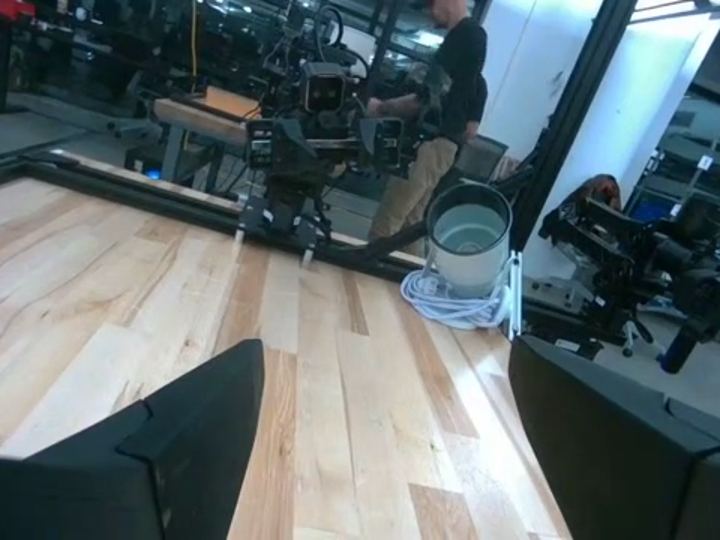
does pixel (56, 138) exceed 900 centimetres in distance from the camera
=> no
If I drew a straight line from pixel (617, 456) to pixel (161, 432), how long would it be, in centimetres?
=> roughly 6.5 centimetres
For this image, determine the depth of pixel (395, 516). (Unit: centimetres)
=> roughly 33.0 centimetres
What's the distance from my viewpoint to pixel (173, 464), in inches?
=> roughly 2.4 inches
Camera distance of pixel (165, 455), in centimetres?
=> roughly 6.0 centimetres
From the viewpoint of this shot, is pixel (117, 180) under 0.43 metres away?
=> no
